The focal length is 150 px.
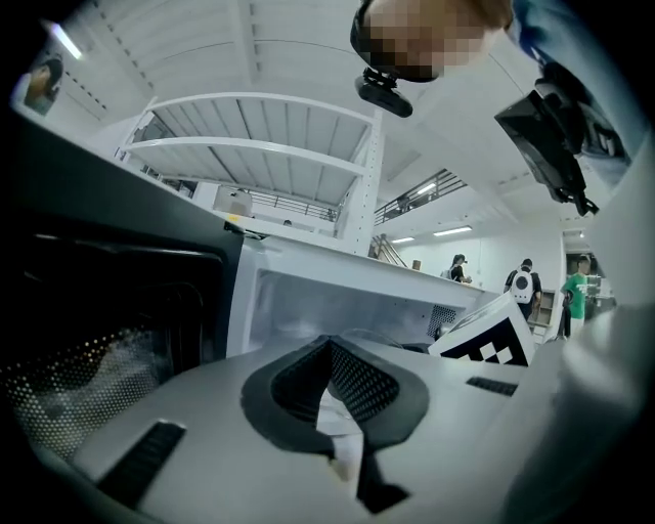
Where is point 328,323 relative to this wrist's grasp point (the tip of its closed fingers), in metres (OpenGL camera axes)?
(-0.008, -0.120, -0.302)

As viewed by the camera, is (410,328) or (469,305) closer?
(469,305)

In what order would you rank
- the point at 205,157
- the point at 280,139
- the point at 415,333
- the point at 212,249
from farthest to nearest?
the point at 280,139, the point at 205,157, the point at 415,333, the point at 212,249

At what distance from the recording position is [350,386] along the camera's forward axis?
7.9 cm

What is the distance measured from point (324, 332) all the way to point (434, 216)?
15.092 ft

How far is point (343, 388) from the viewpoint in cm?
8.4

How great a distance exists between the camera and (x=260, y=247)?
4.98 inches

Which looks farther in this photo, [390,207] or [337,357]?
[390,207]

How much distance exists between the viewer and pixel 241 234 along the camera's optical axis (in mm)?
101

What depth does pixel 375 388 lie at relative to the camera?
0.06 m

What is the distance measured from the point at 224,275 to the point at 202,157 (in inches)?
48.84

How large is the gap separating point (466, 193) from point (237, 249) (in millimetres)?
3861

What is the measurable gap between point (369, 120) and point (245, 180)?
101.7cm

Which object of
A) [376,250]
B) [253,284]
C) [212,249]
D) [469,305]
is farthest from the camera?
[376,250]

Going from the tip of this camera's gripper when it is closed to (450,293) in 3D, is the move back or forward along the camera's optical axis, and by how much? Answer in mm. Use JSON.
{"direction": "forward", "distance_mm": 56}

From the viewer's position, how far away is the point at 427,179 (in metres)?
3.60

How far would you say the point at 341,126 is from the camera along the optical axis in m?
0.85

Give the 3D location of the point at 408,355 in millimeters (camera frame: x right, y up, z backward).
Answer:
(45, -52, -73)

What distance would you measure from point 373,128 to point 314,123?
1.369ft

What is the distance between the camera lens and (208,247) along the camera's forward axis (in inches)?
2.80

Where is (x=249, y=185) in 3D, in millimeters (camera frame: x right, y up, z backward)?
(-674, 652, -1160)

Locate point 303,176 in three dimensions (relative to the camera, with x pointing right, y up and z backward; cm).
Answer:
(-16.1, 55.6, -92.4)

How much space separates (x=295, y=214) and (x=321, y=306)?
5.36 metres

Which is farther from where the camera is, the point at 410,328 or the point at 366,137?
the point at 366,137

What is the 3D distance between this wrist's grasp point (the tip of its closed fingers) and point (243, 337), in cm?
8.8

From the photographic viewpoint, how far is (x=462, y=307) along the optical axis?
6.85 inches

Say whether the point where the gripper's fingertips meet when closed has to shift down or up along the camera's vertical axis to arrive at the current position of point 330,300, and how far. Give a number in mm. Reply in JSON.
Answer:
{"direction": "down", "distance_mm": 51}
